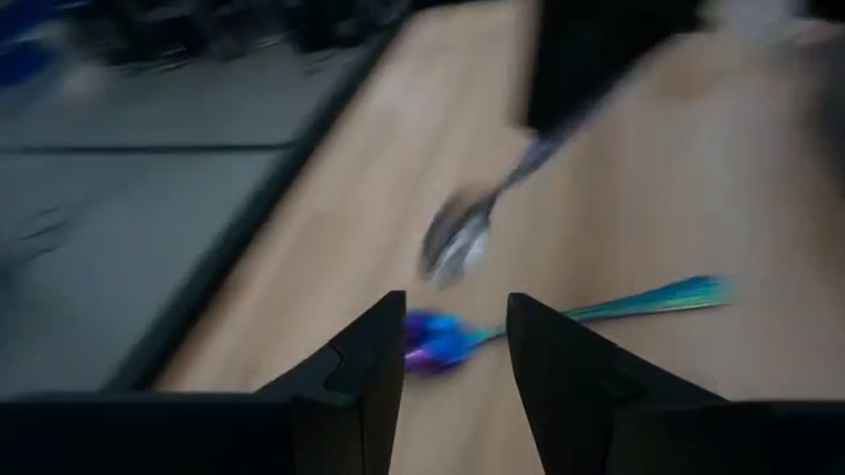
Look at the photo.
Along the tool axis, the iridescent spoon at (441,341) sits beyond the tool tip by 104 mm.
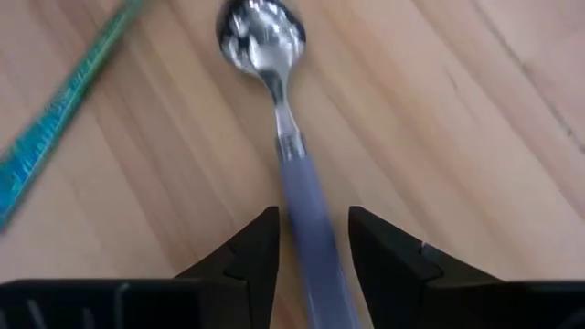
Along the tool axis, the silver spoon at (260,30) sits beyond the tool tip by 24 mm.
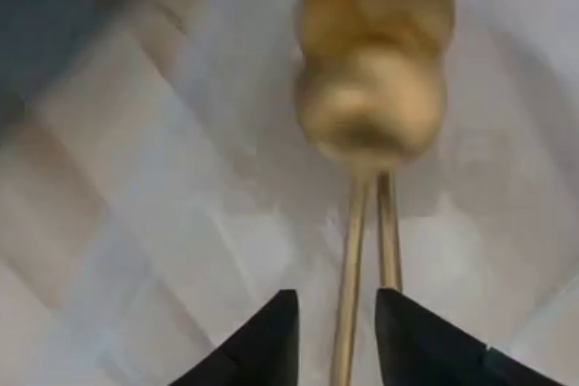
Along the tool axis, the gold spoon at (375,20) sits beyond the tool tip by 30 mm.
